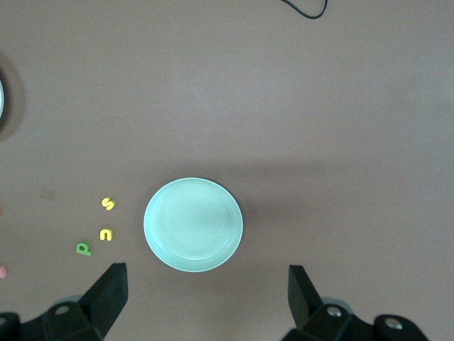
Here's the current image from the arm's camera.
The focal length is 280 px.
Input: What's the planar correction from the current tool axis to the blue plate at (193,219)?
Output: 5.9 cm left, 8.7 cm down
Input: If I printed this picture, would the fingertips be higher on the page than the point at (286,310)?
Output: Yes
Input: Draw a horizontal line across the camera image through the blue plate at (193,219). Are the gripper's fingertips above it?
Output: No
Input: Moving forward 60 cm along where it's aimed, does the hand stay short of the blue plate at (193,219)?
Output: No
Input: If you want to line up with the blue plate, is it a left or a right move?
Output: left
